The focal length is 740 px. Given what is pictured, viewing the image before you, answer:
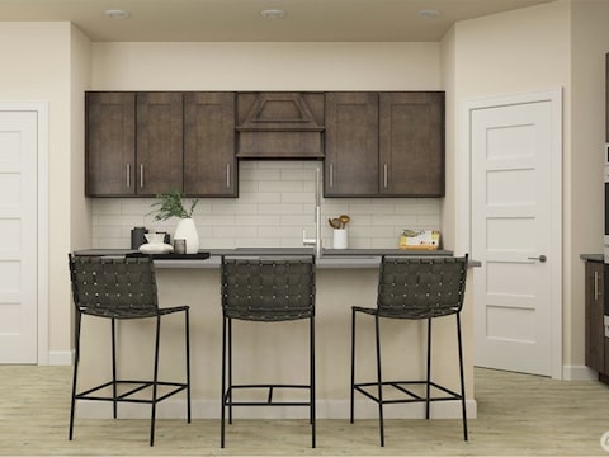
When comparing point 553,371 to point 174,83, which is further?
point 174,83

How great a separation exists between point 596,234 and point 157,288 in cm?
327

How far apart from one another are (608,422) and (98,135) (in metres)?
4.66

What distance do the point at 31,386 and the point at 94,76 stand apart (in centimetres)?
296

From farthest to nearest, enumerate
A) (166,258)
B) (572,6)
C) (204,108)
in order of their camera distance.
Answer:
(204,108)
(572,6)
(166,258)

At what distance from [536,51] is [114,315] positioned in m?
3.82

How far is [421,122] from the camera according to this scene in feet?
21.7

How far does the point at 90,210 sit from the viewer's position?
6799mm

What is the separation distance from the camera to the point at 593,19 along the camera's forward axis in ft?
18.3

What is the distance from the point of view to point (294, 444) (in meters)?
3.91

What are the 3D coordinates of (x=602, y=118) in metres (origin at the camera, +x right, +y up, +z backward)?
(2.22, 0.82, -5.58)

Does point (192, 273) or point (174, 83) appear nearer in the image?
point (192, 273)

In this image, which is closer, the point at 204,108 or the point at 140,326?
the point at 140,326

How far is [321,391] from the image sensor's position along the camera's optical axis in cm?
440

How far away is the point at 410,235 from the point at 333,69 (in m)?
1.68

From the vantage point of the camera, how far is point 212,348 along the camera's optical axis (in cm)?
438

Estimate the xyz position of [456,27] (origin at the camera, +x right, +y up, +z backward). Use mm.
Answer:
(1254, 1664, -6176)

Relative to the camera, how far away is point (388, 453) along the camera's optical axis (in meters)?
3.76

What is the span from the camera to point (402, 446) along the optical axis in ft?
12.8

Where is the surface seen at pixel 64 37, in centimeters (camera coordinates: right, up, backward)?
(-199, 158, -614)

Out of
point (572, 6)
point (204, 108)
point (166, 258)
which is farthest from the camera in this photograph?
point (204, 108)

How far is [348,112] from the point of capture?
21.7ft

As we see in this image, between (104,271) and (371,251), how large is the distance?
10.5 ft
